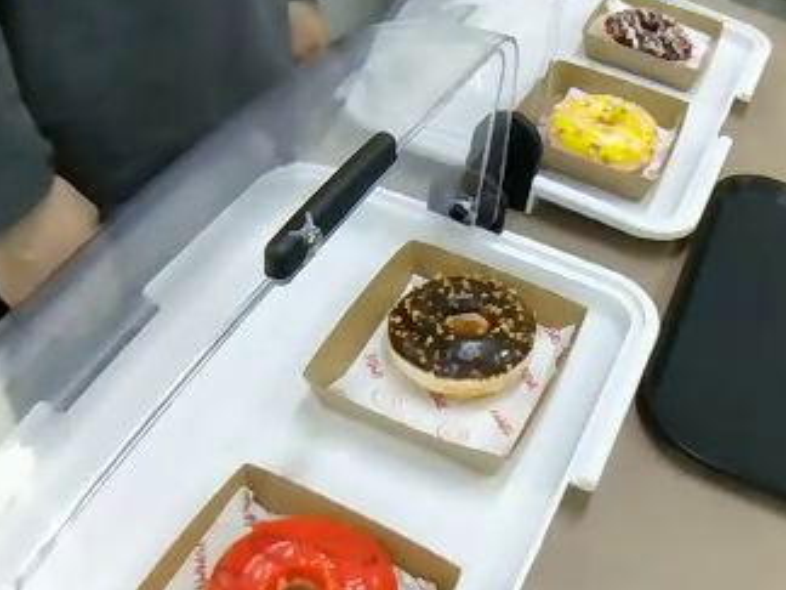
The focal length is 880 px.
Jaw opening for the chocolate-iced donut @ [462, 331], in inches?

3.6

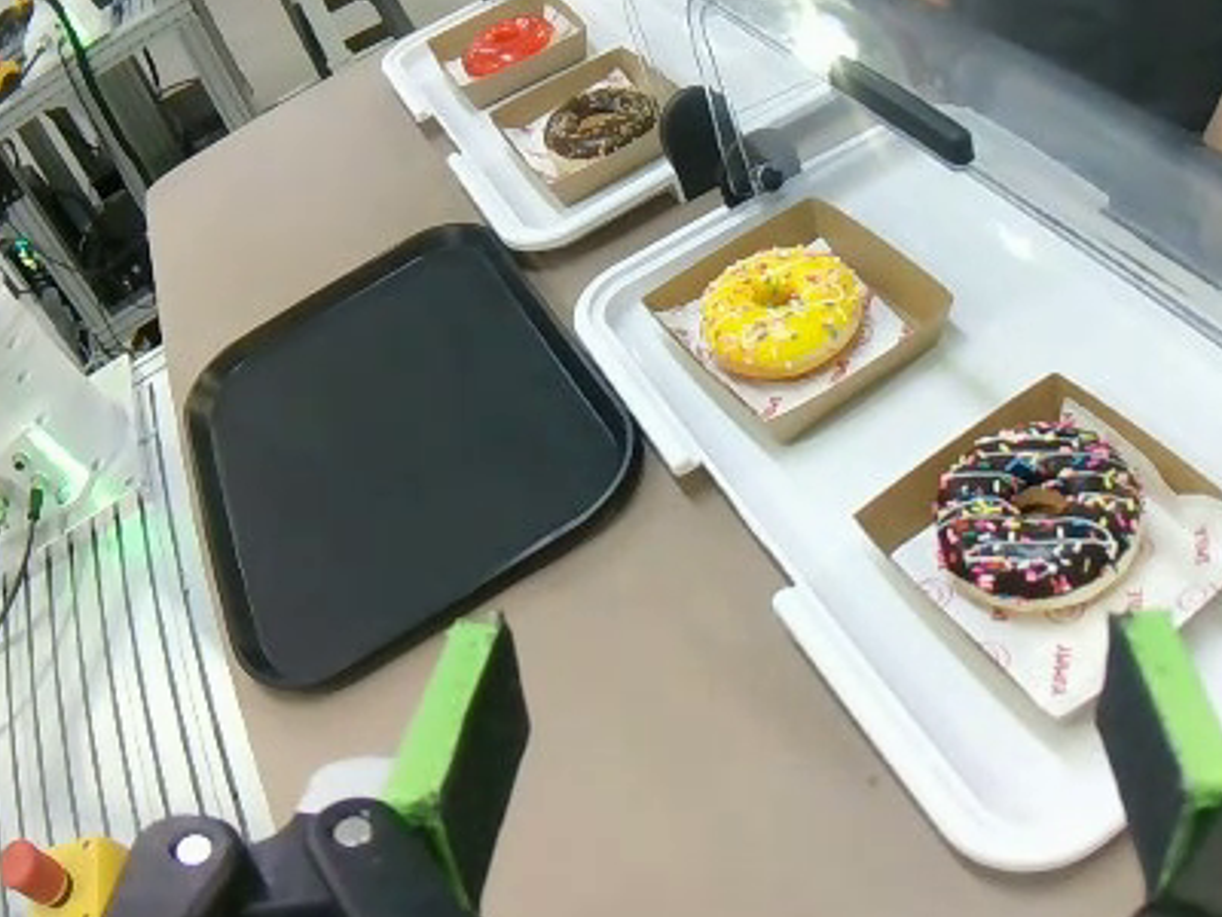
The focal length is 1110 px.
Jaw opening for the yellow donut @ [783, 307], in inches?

3.5

